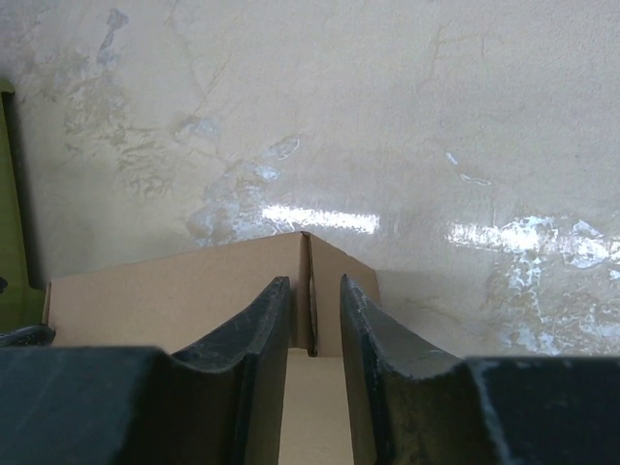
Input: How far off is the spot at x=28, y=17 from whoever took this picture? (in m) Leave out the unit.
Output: 0.444
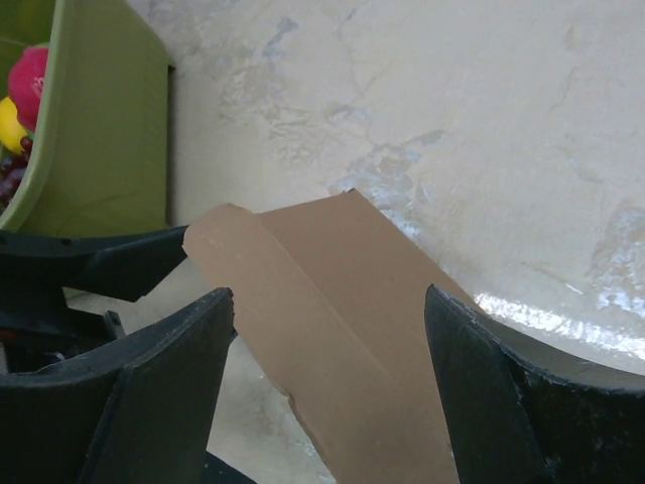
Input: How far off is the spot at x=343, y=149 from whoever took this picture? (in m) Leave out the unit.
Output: 0.387
